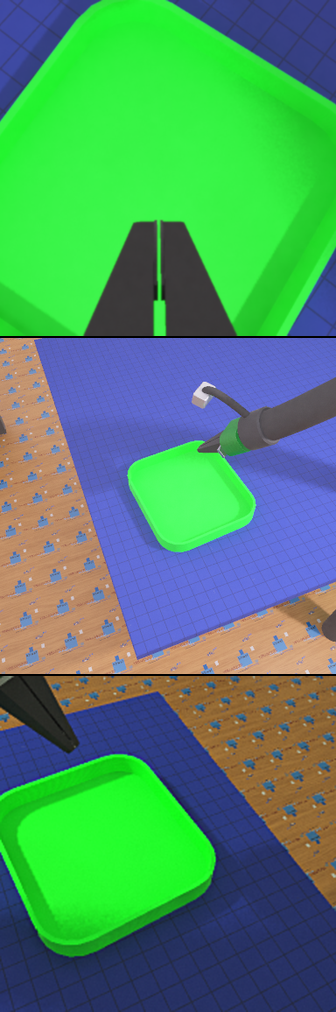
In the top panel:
(1) camera to the tray at x=149, y=154 distance pls
Solution: 306 mm
(2) camera to pixel x=88, y=236 distance pls
Solution: 294 mm
(3) camera to pixel x=29, y=77 distance pls
Solution: 314 mm
(4) camera to pixel x=174, y=45 distance pls
Solution: 321 mm
(5) camera to pixel x=257, y=265 distance pls
Solution: 297 mm
(6) camera to pixel x=108, y=288 distance pls
Solution: 100 mm
(7) Please give distance of the tray at x=149, y=154 from pixel x=88, y=236.
Solution: 80 mm
(8) How far back from the lens is pixel x=140, y=61?
Solution: 318 mm
